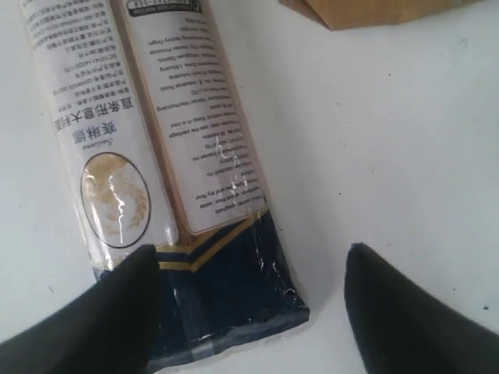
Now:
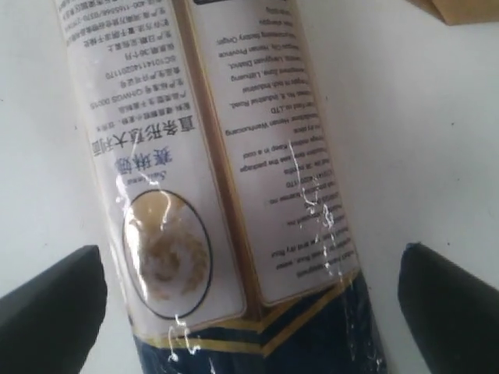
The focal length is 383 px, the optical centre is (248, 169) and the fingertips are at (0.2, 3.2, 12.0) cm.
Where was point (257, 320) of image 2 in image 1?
[187, 245]
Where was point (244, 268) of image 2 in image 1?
[175, 208]
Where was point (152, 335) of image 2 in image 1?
[106, 262]
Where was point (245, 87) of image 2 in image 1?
[171, 75]
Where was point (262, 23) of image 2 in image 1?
[182, 30]
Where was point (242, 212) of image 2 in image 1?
[172, 167]
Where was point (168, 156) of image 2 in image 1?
[113, 127]
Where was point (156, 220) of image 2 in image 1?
[106, 175]
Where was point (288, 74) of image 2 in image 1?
[204, 66]
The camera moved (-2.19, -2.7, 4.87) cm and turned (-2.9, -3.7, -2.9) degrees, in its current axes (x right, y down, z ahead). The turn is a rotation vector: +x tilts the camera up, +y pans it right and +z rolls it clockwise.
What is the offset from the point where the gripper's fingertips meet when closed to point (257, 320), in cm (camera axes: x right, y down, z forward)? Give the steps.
Same point in image 1: (187, 245)
Lens distortion: small
Corrected for the turn = (187, 245) rotated by (2.9, 3.7, 2.9) degrees = (209, 222)
Disparity in y = 222 − 320 = -98 px
Pixels from centre = 222 − 169 = 53 px
Depth = (focal length × move down − pixels from centre × move ahead) / disparity = (383 × (-2.7) − 53 × 4.87) / (-98) = (-1034.1 − 258.11) / (-98) = -1292.21 / (-98) = 13.2 cm
Right of the camera = (x − centre x) × depth / focal length = (257 − 248) × 13.2 / 383 = 0.3 cm
Down from the camera = (y − centre y) × depth / focal length = (320 − 169) × 13.2 / 383 = 5.2 cm
Offset = (right, down, depth) − fingertips = (0.3, 5.2, 13.2) − (0.2, 3.2, 12.0) = (0.1, 2.0, 1.2) cm
Between the fingers? no
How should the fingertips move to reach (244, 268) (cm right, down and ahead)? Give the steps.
Same point in image 1: (175, 208)
Lens distortion: small
Corrected for the turn = (175, 208) rotated by (2.9, 3.7, 2.9) degrees = (199, 185)
Disparity in y = 185 − 268 = -83 px
Pixels from centre = 185 − 169 = 16 px
Depth = (focal length × move down − pixels from centre × move ahead) / disparity = (383 × (-2.7) − 16 × 4.87) / (-83) = (-1034.1 − 77.92) / (-83) = -1112.02 / (-83) = 13.4 cm
Right of the camera = (x − centre x) × depth / focal length = (244 − 248) × 13.4 / 383 = -0.1 cm
Down from the camera = (y − centre y) × depth / focal length = (268 − 169) × 13.4 / 383 = 3.5 cm
Offset = (right, down, depth) − fingertips = (-0.1, 3.5, 13.4) − (0.2, 3.2, 12.0) = (-0.3, 0.3, 1.4) cm
Between the fingers? maybe
